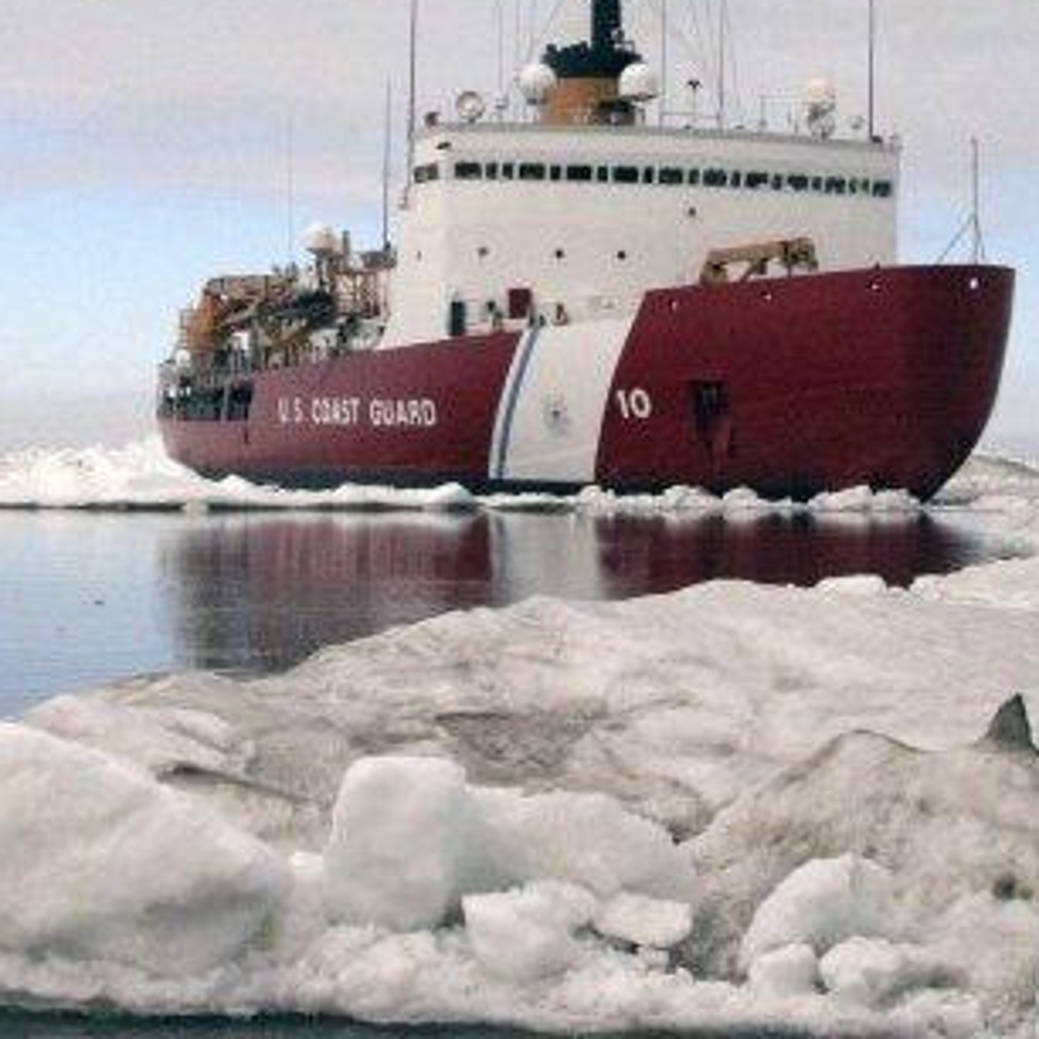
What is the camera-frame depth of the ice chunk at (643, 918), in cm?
803.1
